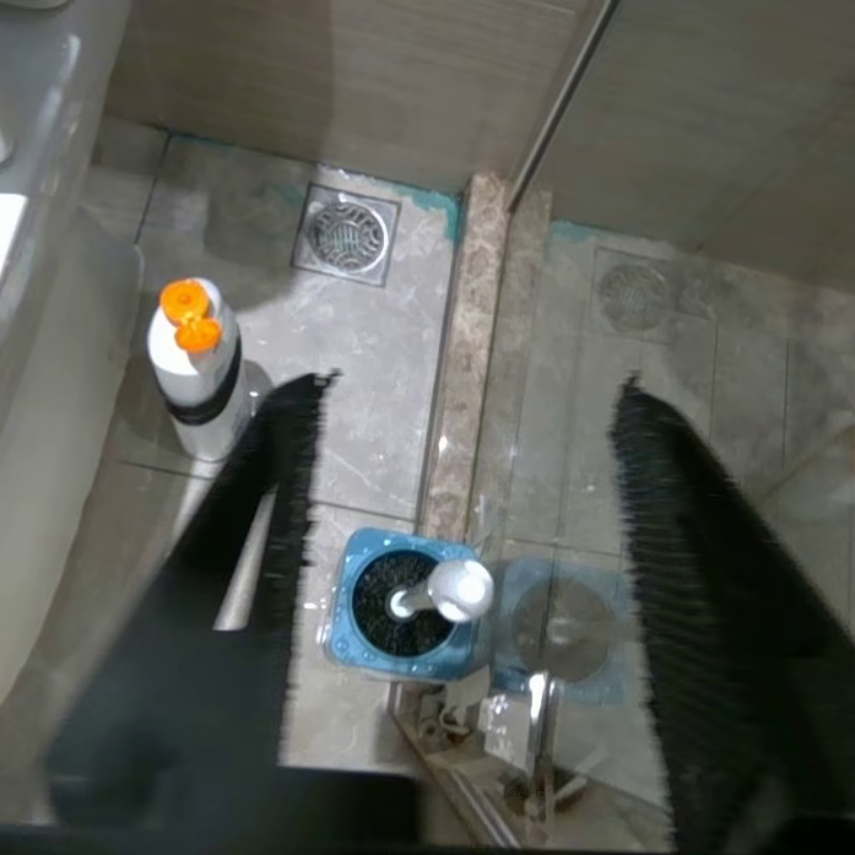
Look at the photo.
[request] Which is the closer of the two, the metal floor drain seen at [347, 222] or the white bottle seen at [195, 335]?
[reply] The white bottle
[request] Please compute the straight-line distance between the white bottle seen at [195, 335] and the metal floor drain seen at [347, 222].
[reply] 39.1 cm
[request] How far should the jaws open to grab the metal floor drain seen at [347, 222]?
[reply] 9.7 cm
